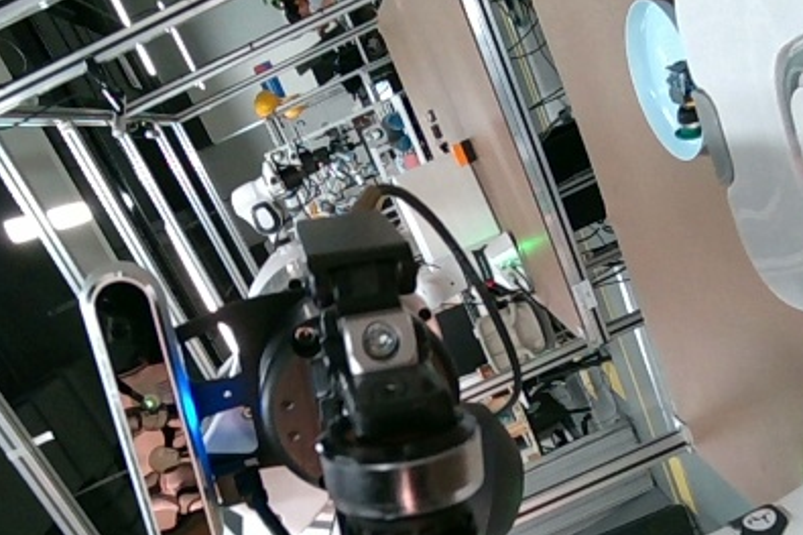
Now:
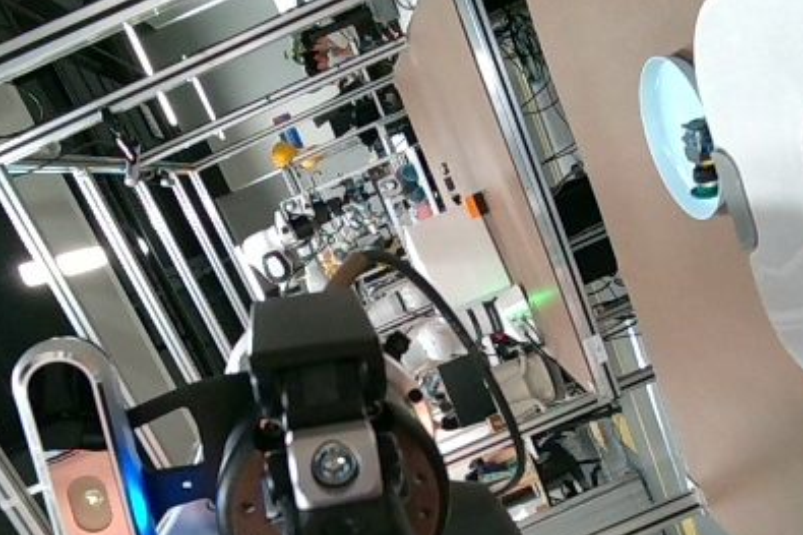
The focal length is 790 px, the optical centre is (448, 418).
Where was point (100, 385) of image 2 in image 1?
[156, 303]
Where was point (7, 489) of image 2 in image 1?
[13, 440]
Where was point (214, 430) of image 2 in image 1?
[251, 343]
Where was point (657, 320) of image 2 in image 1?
[645, 262]
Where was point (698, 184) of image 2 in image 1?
[682, 125]
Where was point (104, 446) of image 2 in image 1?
[160, 358]
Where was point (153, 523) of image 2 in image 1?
[200, 427]
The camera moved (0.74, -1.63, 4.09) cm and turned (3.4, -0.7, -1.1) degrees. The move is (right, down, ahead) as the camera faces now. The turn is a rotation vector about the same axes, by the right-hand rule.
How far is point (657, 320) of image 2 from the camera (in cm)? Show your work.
Same point in image 1: (645, 262)
Lens distortion: small
Corrected for the turn = (645, 262) rotated by (-3.4, 0.7, 1.1) degrees = (656, 314)
Disparity in y = 314 - 320 = -6 px, too small to triangulate
Depth by eye ≈ 132.6 cm
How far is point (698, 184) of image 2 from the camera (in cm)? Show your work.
Same point in image 1: (682, 125)
Lens distortion: small
Corrected for the turn = (682, 125) rotated by (-3.4, 0.7, 1.1) degrees = (693, 181)
Disparity in x = 693 - 698 = -5 px, too small to triangulate
Depth by eye ≈ 84.5 cm
